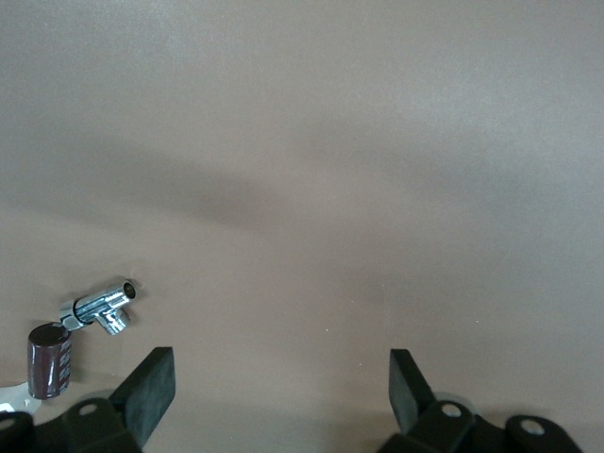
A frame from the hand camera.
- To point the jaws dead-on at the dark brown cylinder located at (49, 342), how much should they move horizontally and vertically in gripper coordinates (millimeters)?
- 201 millimeters to the left, then 41 millimeters down.
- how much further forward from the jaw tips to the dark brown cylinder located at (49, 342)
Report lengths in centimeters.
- 13.1 centimeters.
